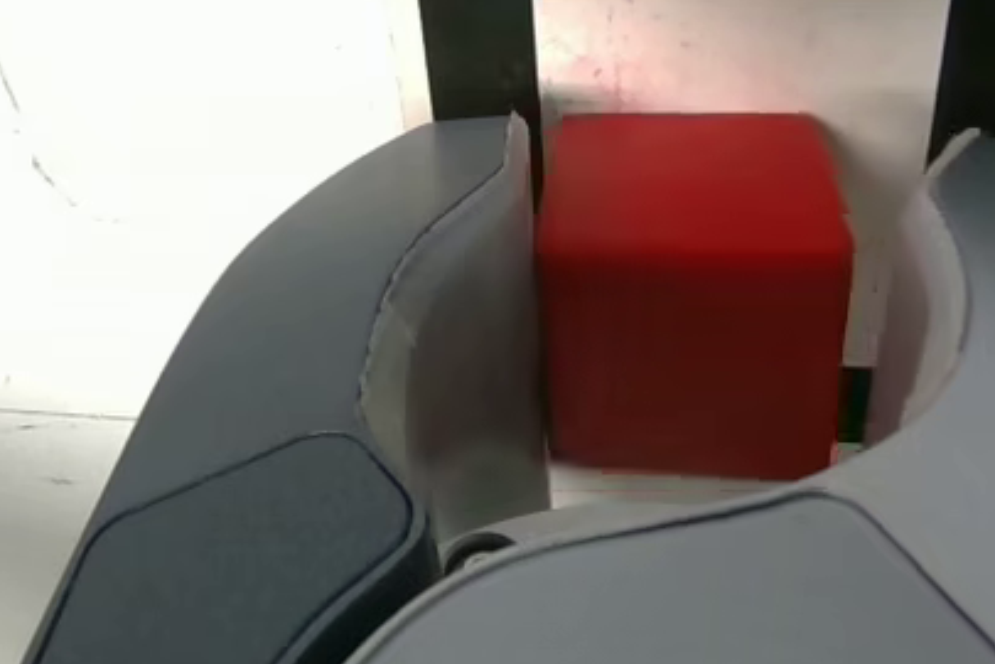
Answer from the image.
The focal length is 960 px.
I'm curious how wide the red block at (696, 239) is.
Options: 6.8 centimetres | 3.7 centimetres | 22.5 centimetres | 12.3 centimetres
3.7 centimetres
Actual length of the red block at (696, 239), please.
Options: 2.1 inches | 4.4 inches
2.1 inches
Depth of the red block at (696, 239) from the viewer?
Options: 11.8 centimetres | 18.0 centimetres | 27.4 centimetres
11.8 centimetres
